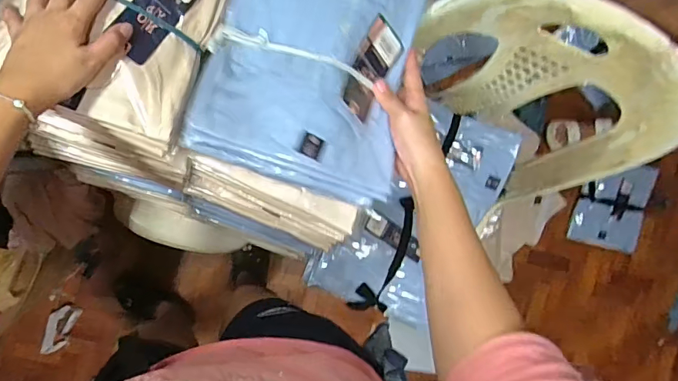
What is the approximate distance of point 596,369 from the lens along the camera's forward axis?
60.08 inches

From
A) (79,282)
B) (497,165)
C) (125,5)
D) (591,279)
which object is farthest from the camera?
(591,279)

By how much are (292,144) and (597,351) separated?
4.864ft

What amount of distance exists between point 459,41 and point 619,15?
73.9 cm

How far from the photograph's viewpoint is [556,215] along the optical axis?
144.8 centimetres

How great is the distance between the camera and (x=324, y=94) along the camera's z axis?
1.421 feet

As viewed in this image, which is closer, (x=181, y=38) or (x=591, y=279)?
(x=181, y=38)

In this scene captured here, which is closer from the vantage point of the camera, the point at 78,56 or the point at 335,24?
the point at 78,56

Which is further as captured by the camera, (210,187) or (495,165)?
(495,165)

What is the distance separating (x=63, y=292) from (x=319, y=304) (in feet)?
2.452

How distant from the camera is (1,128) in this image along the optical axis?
29.4 centimetres

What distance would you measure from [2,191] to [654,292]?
1.795 m

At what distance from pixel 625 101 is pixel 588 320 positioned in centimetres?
109.7

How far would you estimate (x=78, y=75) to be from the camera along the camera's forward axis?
35.0 centimetres

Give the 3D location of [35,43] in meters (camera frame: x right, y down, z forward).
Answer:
(-0.254, -0.123, 0.331)

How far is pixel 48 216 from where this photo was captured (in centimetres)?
72.9

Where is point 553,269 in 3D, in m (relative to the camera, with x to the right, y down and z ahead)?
(0.639, 0.236, 1.482)

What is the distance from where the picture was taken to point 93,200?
2.585ft

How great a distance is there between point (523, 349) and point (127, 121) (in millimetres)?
375

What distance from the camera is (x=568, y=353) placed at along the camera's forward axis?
1521mm

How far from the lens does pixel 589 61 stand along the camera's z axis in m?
0.615

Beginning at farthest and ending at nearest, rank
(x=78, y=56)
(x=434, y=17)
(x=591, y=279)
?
1. (x=591, y=279)
2. (x=434, y=17)
3. (x=78, y=56)

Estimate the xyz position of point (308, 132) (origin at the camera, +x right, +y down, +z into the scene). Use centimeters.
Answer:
(-3.2, -5.6, 42.3)
